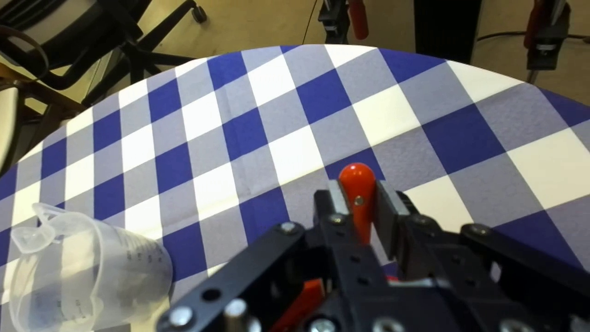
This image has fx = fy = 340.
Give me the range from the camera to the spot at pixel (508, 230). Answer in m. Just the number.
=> 0.220
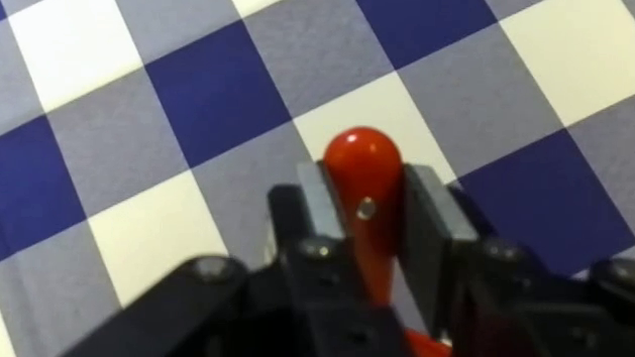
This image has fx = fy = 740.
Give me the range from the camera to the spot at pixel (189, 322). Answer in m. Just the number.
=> 0.107
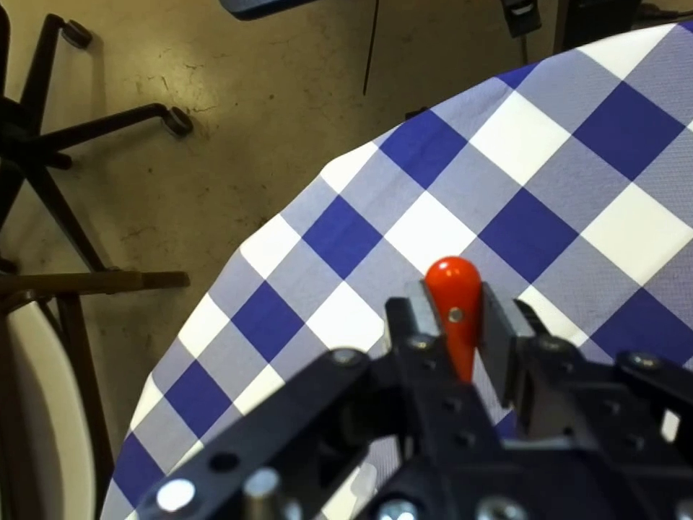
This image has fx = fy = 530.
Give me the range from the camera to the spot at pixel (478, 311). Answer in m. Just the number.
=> 0.169
